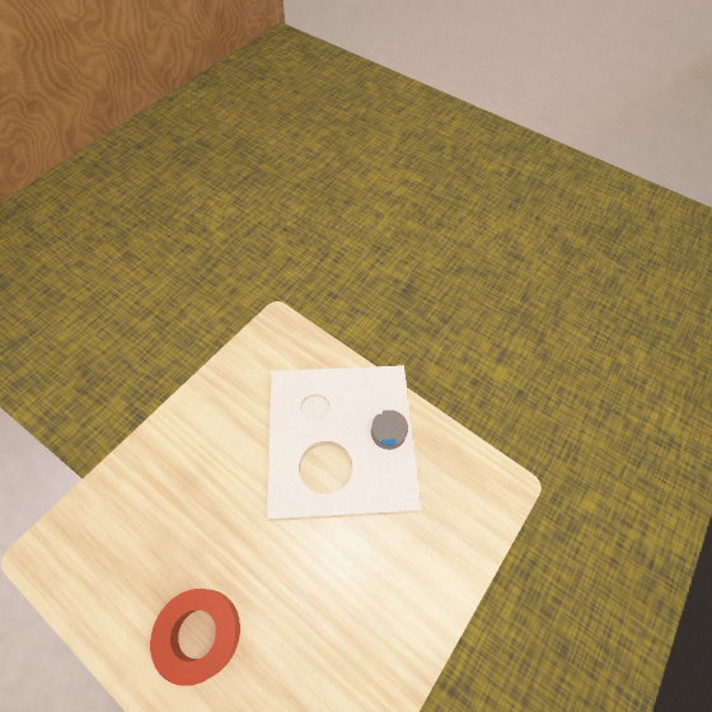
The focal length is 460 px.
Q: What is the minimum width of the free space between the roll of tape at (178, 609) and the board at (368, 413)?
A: 2.5 inches.
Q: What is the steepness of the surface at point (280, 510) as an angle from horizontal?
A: 1 degree.
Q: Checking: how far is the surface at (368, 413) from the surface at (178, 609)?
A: 8.4 inches.
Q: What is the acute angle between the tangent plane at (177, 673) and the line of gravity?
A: 90 degrees.
